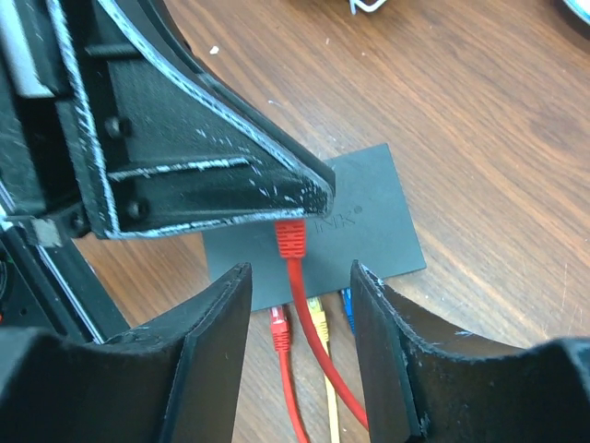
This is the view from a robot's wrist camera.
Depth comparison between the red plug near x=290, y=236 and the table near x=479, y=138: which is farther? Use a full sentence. Comparing the red plug near x=290, y=236 with the table near x=479, y=138, the object at greater depth is the table.
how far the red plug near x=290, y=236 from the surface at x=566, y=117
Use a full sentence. distance from the red plug near x=290, y=236 to the surface at x=566, y=117 is roughly 10.6 inches
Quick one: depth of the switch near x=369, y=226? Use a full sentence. Looking through the camera, the switch near x=369, y=226 is about 10.5 inches away.
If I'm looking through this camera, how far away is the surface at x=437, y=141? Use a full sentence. The surface at x=437, y=141 is at a depth of 11.7 inches.
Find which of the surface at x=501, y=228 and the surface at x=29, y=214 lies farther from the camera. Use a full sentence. When the surface at x=501, y=228 and the surface at x=29, y=214 are compared by camera distance, the farther is the surface at x=501, y=228.
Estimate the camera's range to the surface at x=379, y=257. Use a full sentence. Along the camera's viewing axis, the surface at x=379, y=257 is 10.3 inches out.
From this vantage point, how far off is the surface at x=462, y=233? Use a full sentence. The z-distance from the camera to the surface at x=462, y=233 is 11.1 inches.
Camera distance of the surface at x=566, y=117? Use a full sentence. Seen from the camera, the surface at x=566, y=117 lies at a depth of 11.3 inches.
